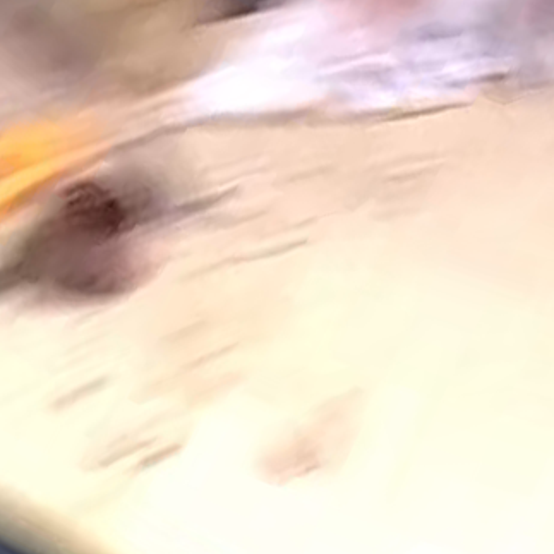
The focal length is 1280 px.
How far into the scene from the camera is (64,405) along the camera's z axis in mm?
726

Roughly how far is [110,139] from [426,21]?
0.24 m

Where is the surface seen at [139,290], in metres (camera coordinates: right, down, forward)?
(-0.084, 0.008, 0.779)

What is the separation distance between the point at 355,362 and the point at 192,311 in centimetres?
11.1

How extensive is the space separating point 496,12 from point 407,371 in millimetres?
261

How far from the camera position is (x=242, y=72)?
919 mm

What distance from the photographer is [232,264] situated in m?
0.80

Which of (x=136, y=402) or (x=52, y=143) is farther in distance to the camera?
(x=52, y=143)

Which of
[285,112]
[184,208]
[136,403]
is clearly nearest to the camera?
[136,403]

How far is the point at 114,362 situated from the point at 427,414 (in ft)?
0.73

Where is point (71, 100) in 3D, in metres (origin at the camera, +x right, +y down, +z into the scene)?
(-0.142, -0.122, 0.890)

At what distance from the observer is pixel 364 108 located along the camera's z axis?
2.989 feet

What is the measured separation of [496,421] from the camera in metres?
0.85

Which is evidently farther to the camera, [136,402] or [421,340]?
[421,340]

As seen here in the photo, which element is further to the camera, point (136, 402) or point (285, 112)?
point (285, 112)

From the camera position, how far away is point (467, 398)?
0.84 metres

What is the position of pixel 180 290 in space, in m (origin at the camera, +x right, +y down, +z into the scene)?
(-0.059, 0.008, 0.783)

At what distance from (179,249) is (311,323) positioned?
0.309ft

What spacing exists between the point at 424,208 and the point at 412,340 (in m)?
0.09

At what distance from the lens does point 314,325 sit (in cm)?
80.3

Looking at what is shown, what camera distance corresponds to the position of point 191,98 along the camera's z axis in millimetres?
876

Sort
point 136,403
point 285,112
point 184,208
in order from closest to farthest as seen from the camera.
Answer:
point 136,403 → point 184,208 → point 285,112

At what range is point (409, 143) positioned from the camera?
34.99 inches
